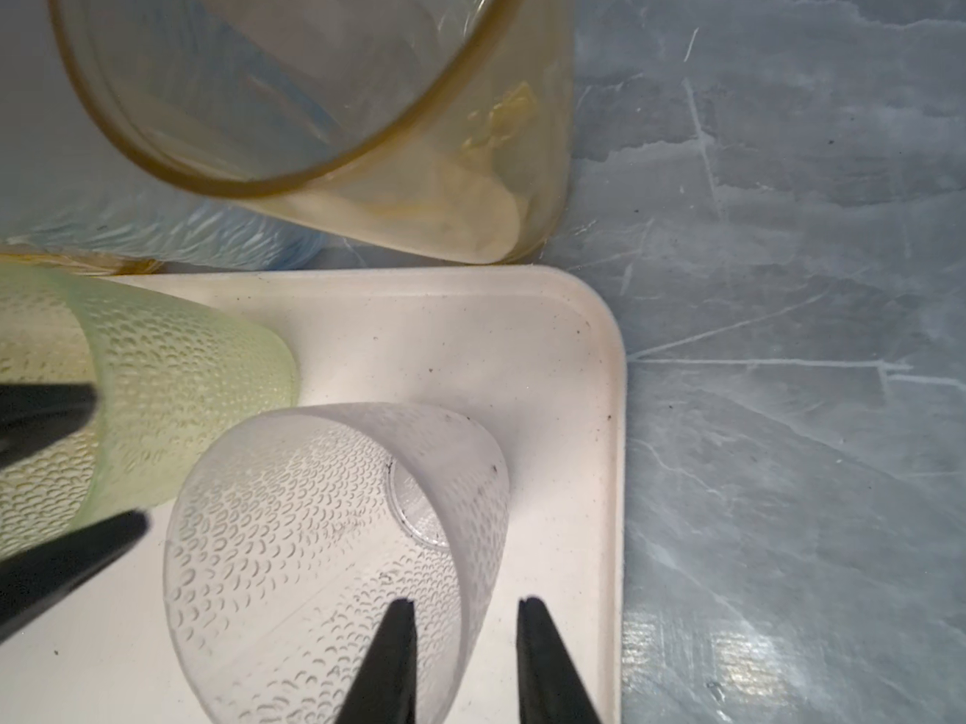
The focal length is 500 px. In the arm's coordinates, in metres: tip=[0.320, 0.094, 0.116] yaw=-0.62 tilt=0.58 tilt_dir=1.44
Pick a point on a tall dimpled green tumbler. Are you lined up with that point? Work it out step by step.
Tall dimpled green tumbler: pixel (184, 366)
Going straight down, the gripper lands at: (546, 490)
Offset right in the picture ≈ -0.099 m
Offset up in the picture ≈ 0.045 m
Picture right, in the arm's axes = (cos(yaw), sin(yaw)) = (cos(-0.62), sin(-0.62)) = (0.814, -0.581)
Picture up, in the arm's axes = (-sin(yaw), cos(yaw)) = (0.581, 0.814)
Move = offset right * picture right + offset up * picture up = -0.099 * (0.814, -0.581) + 0.045 * (0.581, 0.814) = (-0.054, 0.094) m
New position = tip + move = (0.320, 0.094) + (-0.054, 0.094) = (0.266, 0.188) m
Length of the move = sqrt((-0.054)^2 + 0.094^2) = 0.108 m
Lined up (within 0.02 m)? 0.108 >= 0.02, so no
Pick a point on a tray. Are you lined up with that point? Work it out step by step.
Tray: pixel (76, 715)
Going straight down, the gripper lands at: (546, 490)
Offset right in the picture ≈ -0.244 m
Offset up in the picture ≈ -0.126 m
Picture right, in the arm's axes = (cos(yaw), sin(yaw)) = (cos(-0.62), sin(-0.62)) = (0.814, -0.581)
Picture up, in the arm's axes = (-sin(yaw), cos(yaw)) = (0.581, 0.814)
Move = offset right * picture right + offset up * picture up = -0.244 * (0.814, -0.581) + (-0.126) * (0.581, 0.814) = (-0.272, 0.039) m
New position = tip + move = (0.320, 0.094) + (-0.272, 0.039) = (0.048, 0.133) m
Length of the move = sqrt((-0.272)^2 + 0.039^2) = 0.275 m
Lined up (within 0.02 m)? 0.275 >= 0.02, so no
